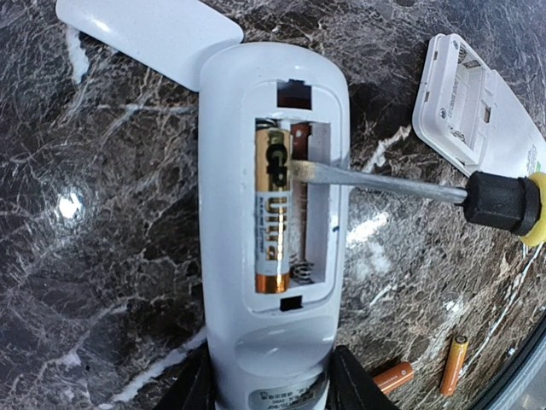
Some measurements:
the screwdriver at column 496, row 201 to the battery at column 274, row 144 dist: 5.6cm
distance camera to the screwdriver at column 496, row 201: 5.4cm
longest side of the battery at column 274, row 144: 4.3cm
